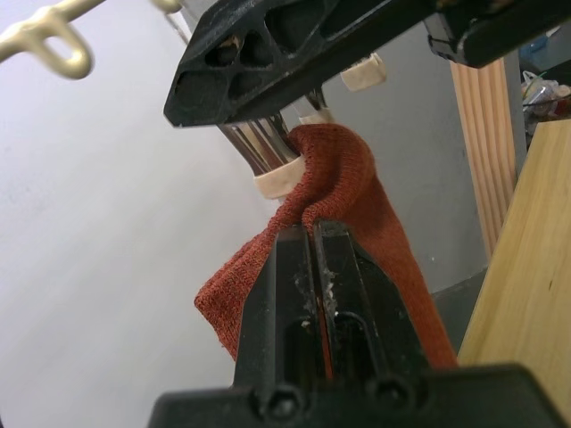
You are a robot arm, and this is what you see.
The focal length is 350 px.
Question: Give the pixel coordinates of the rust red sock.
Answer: (343,191)

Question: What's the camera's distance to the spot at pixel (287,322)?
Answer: It's about 6.5 cm away.

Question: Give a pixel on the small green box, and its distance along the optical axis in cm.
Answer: I can't see the small green box here.

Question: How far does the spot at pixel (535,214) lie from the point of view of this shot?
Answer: Maybe 31.7 cm.

